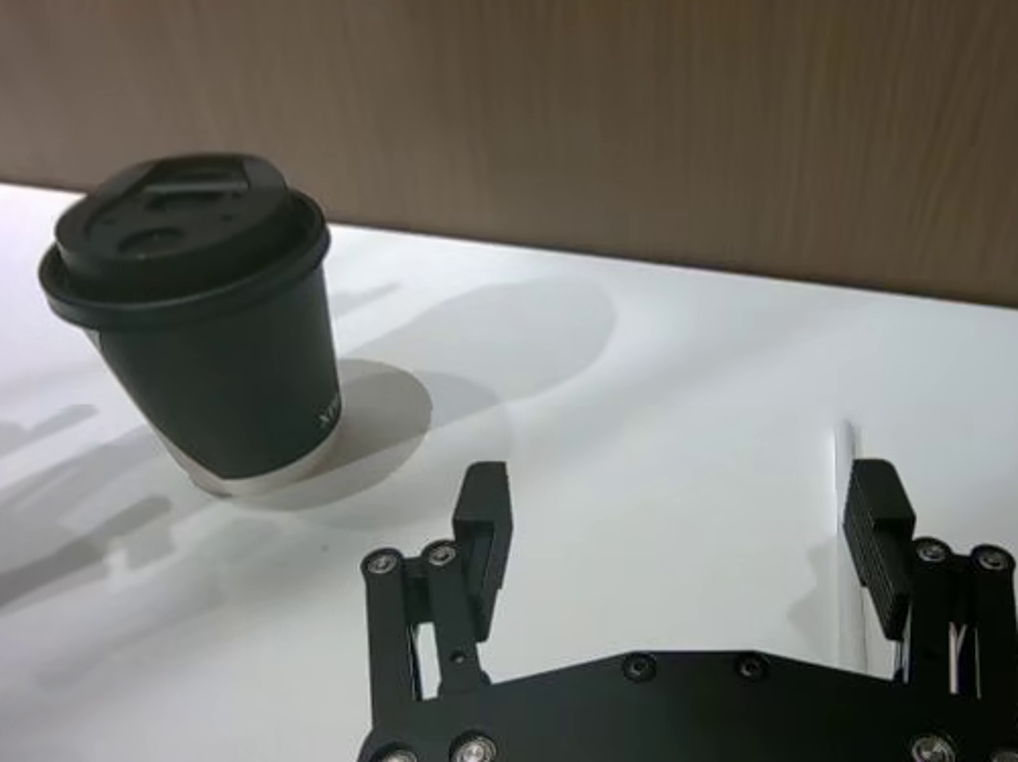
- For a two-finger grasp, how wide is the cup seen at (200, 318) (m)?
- 0.118 meters
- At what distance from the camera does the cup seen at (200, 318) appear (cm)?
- 24.2 centimeters
